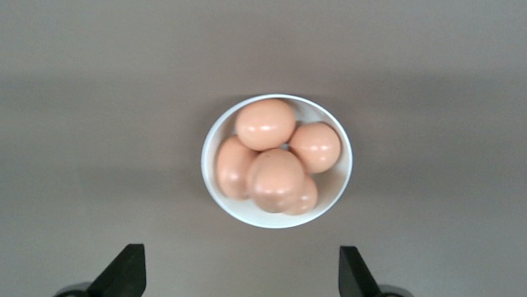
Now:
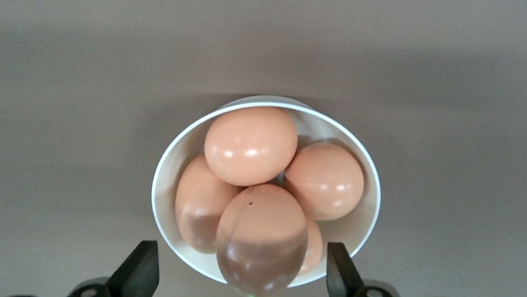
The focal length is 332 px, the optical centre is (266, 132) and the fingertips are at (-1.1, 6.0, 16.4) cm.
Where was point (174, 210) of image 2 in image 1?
[216, 173]
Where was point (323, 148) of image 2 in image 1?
[313, 125]
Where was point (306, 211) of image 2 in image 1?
[303, 164]
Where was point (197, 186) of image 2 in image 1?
[231, 154]
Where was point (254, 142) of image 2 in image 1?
[267, 121]
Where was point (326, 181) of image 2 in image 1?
[315, 144]
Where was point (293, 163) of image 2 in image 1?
[293, 137]
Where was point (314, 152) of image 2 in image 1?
[307, 128]
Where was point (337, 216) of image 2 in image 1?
[323, 169]
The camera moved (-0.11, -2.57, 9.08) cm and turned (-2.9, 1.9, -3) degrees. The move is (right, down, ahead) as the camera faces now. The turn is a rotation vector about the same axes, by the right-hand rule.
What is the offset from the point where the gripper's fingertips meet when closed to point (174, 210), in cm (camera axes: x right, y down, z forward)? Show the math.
In image 1: (216, 173)
Lens distortion: small
With the camera's turn undone = (216, 173) rotated by (2.9, -1.9, 3) degrees = (203, 153)
Parallax in y = 153 - 210 = -57 px
Pixels from centre = 153 - 132 = 21 px
Depth = (focal length × move down - pixels from centre × move ahead) / parallax = (332 × (-2.57) - 21 × 9.08) / (-57) = (-853.24 - 190.68) / (-57) = -1043.92 / (-57) = 18.3 cm
Right of the camera = (x - centre x) × depth / focal length = (174 - 266) × 18.3 / 332 = -5.1 cm
Down from the camera = (y - centre y) × depth / focal length = (210 - 132) × 18.3 / 332 = 4.3 cm
From the fingertips = (right, down, depth) - fingertips = (-5.1, 4.3, 18.3) - (-1.1, 6.0, 16.4) = (-4.0, -1.7, 1.9) cm
Between the fingers? no
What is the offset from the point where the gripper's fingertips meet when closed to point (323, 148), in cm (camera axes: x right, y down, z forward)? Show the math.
In image 1: (313, 125)
Lens distortion: small
With the camera's turn undone = (313, 125) rotated by (2.9, -1.9, 3) degrees = (303, 110)
Parallax in y = 110 - 148 = -38 px
Pixels from centre = 110 - 132 = -22 px
Depth = (focal length × move down - pixels from centre × move ahead) / parallax = (332 × (-2.57) - (-22) × 9.08) / (-38) = (-853.24 - (-199.76)) / (-38) = -653.48 / (-38) = 17.2 cm
Right of the camera = (x - centre x) × depth / focal length = (323 - 266) × 17.2 / 332 = 3.0 cm
Down from the camera = (y - centre y) × depth / focal length = (148 - 132) × 17.2 / 332 = 0.8 cm
From the fingertips = (right, down, depth) - fingertips = (3.0, 0.8, 17.2) - (-1.1, 6.0, 16.4) = (4.1, -5.2, 0.8) cm
Between the fingers? no
